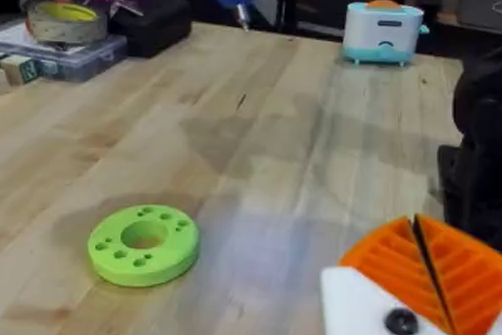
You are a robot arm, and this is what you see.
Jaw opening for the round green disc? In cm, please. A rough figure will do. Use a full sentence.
The width across the round green disc works out to 9 cm.
